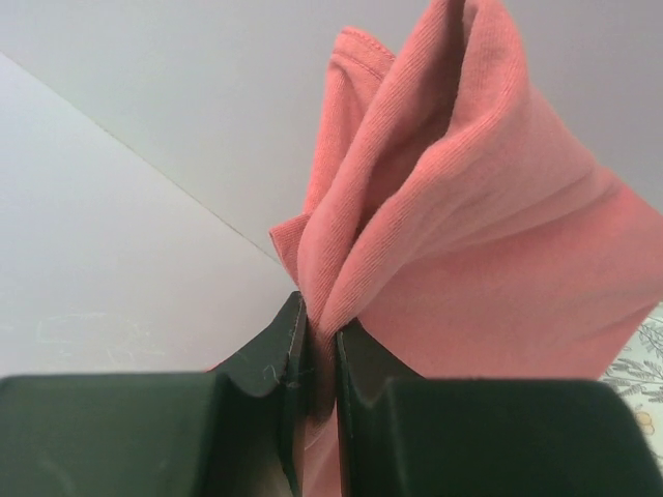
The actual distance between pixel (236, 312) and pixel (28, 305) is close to 0.237 metres.
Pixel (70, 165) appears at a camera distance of 0.408 metres.
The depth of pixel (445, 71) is 0.114 metres.
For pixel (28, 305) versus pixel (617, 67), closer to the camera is pixel (617, 67).
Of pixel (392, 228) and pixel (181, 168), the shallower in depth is pixel (392, 228).
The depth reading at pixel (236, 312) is 0.546 metres.
